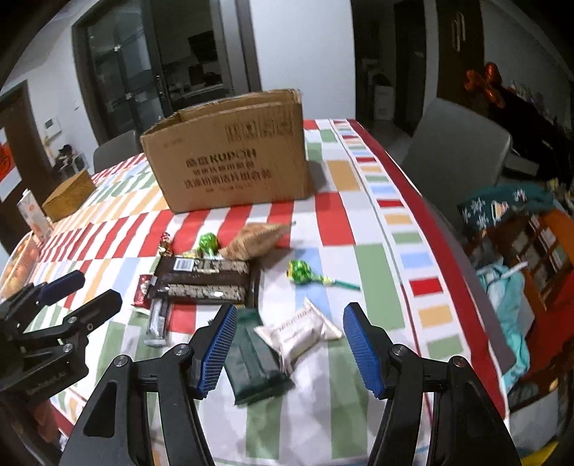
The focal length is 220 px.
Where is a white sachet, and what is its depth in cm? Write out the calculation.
Pixel: (301, 330)
Edges: (274, 350), (324, 315)
Size in the image = sqrt((324 - 274)^2 + (350 - 315)^2) = 61 px
Physical size: about 5.0 cm
Depth = focal length * physical size / size in the image = 220 * 5.0 / 61 = 18.0 cm
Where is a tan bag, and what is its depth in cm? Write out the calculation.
Pixel: (255, 240)
Edges: (245, 225), (267, 252)
Size in the image = sqrt((267 - 245)^2 + (252 - 225)^2) = 35 px
Physical size: about 3.9 cm
Depth = focal length * physical size / size in the image = 220 * 3.9 / 35 = 24.5 cm
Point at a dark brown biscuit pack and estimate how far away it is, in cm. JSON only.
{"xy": [205, 281], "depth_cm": 22.0}
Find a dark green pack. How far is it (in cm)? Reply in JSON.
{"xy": [251, 358], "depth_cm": 17.2}
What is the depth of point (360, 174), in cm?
37.1
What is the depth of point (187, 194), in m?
0.317
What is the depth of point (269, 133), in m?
0.247
